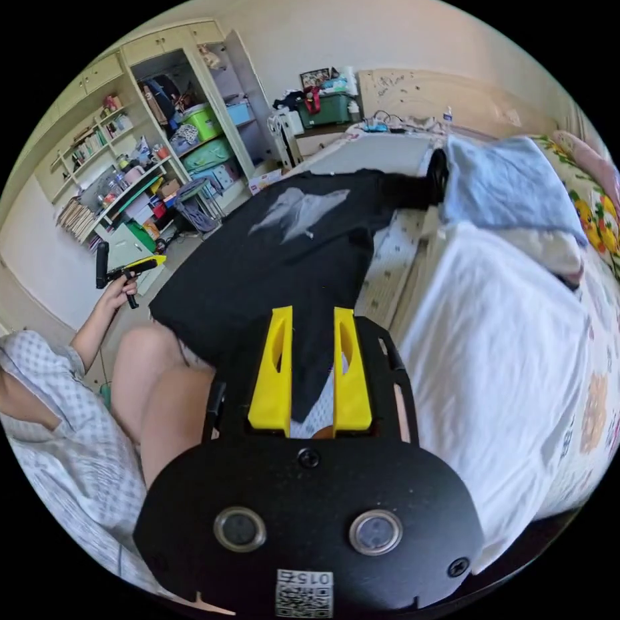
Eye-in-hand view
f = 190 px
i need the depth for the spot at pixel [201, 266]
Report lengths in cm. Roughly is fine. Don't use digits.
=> sixty-seven centimetres
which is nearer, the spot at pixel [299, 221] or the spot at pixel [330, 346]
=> the spot at pixel [330, 346]
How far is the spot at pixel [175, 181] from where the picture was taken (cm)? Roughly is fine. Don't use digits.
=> two hundred thirteen centimetres
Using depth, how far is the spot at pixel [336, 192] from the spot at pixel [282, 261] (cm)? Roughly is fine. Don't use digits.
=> forty-three centimetres
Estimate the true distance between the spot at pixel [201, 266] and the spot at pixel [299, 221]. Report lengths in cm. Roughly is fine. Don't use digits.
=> forty-two centimetres
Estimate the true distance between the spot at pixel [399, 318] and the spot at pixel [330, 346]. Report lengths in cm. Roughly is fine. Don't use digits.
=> sixteen centimetres
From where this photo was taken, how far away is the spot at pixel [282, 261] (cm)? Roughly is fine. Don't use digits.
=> fifty-five centimetres
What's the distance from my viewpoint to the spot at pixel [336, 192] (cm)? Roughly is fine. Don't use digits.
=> seventy-one centimetres
